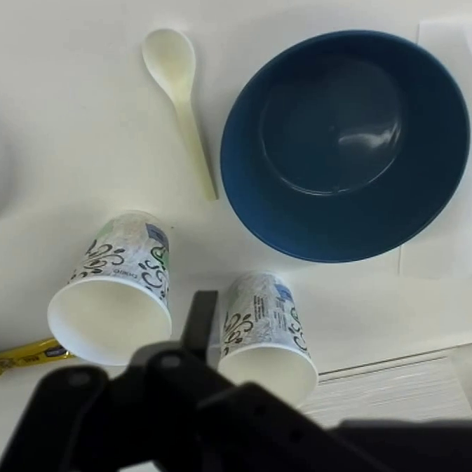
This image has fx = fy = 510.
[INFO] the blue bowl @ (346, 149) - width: 17.4 centimetres.
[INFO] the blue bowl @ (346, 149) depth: 42.7 centimetres.
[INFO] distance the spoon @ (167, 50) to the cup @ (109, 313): 19.8 centimetres.
